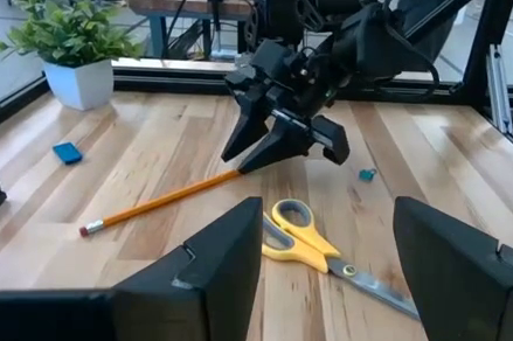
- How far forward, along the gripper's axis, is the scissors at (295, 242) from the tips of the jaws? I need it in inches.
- 7.5 in
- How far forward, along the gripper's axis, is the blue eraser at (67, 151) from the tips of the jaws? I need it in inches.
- 12.5 in
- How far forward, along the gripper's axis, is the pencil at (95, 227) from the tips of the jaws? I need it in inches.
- 7.8 in
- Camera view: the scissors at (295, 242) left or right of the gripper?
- left
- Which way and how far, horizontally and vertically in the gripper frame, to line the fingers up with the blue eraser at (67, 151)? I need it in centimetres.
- 28.7 cm left, 9.7 cm down
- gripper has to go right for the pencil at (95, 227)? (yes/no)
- no
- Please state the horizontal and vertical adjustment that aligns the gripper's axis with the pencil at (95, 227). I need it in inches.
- 7.7 in left, 4.9 in down
